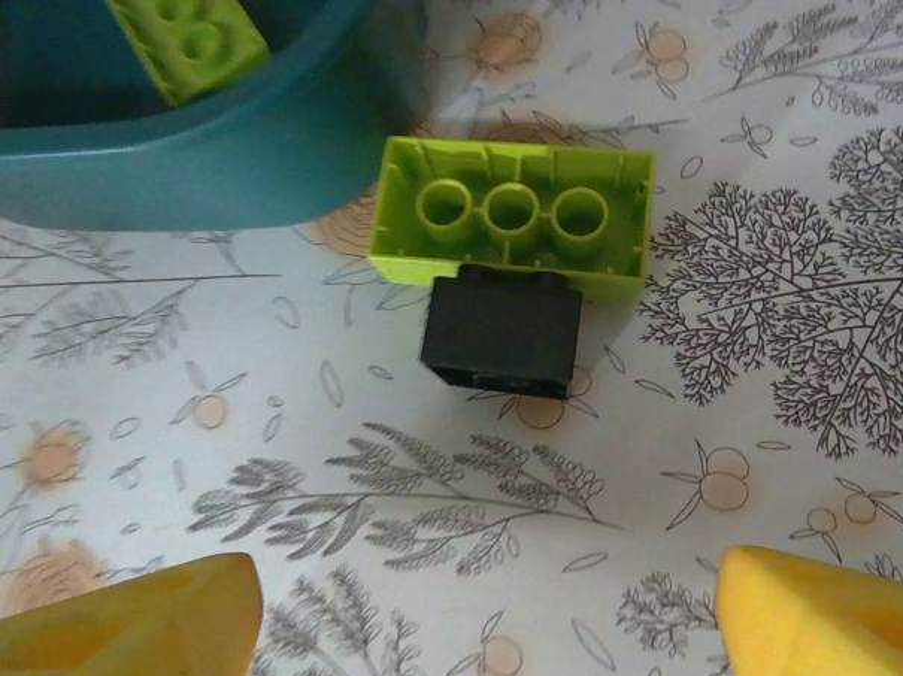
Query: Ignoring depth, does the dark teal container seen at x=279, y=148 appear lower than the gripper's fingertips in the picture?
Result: No
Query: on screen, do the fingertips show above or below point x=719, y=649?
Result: Above
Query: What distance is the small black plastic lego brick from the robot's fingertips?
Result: About 50 millimeters
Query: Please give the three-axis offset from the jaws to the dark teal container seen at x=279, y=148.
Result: Left 42 millimeters, up 60 millimeters, forward 58 millimeters
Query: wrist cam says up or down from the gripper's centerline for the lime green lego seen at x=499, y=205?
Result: Up
